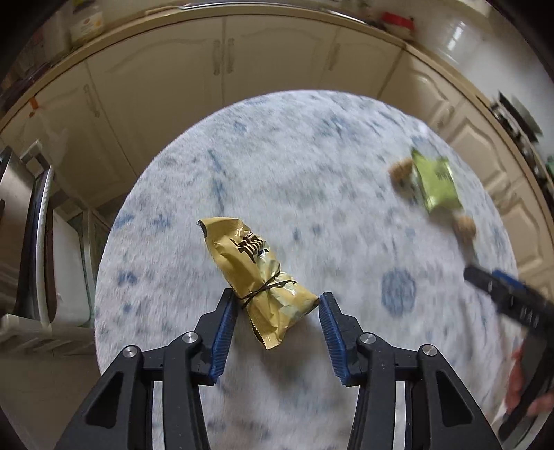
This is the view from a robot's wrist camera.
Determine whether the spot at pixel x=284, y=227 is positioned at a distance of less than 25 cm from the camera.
Yes

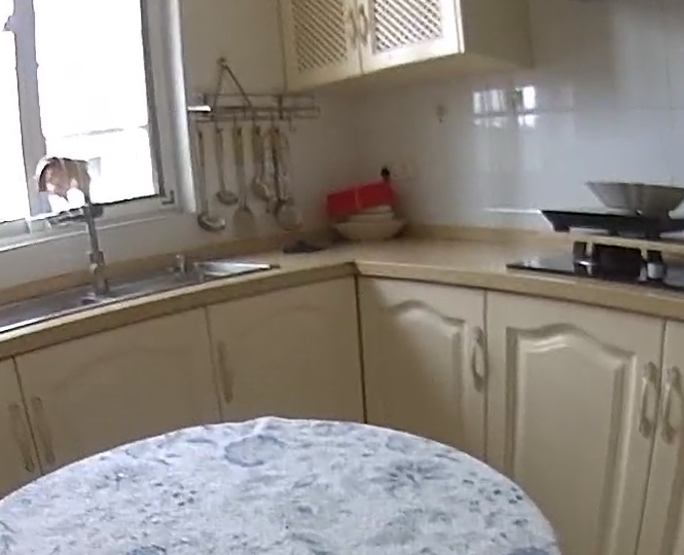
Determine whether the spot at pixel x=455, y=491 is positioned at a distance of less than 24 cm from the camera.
No

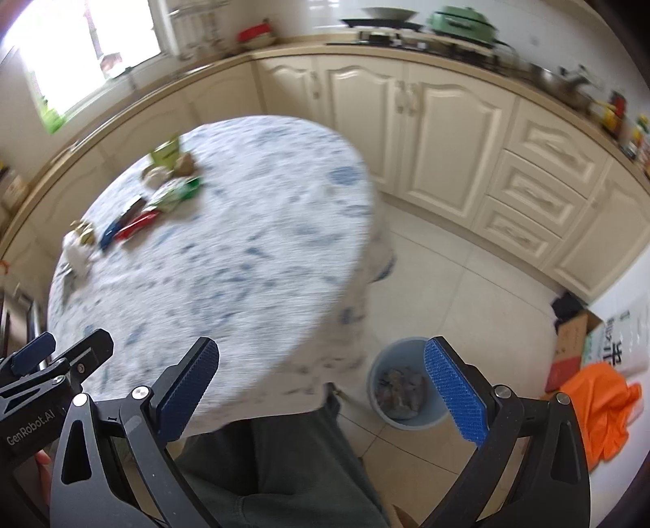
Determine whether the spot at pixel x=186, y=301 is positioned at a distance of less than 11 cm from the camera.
No

